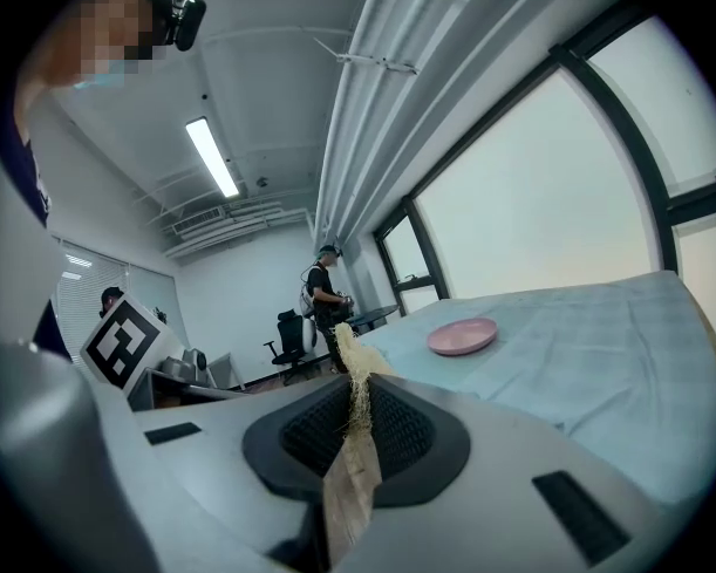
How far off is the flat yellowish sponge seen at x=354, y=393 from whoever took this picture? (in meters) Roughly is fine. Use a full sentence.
The flat yellowish sponge seen at x=354, y=393 appears at a camera distance of 0.10 meters.
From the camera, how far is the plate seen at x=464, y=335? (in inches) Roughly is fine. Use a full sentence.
The plate seen at x=464, y=335 appears at a camera distance of 23 inches.
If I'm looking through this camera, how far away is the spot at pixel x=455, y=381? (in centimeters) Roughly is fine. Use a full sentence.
Seen from the camera, the spot at pixel x=455, y=381 lies at a depth of 36 centimeters.
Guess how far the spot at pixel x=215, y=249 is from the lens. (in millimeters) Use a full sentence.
The camera sees the spot at pixel x=215, y=249 at a depth of 2793 millimeters.
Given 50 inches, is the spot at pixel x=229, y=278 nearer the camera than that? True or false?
false
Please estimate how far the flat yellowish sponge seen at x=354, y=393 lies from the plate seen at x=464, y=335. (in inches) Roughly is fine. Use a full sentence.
The real-world distance between the flat yellowish sponge seen at x=354, y=393 and the plate seen at x=464, y=335 is approximately 25 inches.
